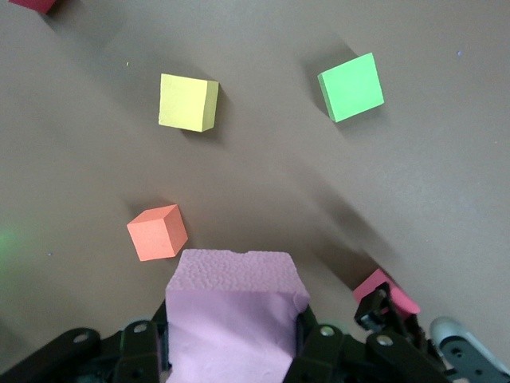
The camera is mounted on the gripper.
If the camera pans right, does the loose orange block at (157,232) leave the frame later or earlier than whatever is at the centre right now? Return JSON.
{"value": "earlier"}

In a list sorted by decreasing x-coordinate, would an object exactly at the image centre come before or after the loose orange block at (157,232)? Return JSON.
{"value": "before"}

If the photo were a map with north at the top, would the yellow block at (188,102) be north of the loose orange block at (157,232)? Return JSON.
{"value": "yes"}

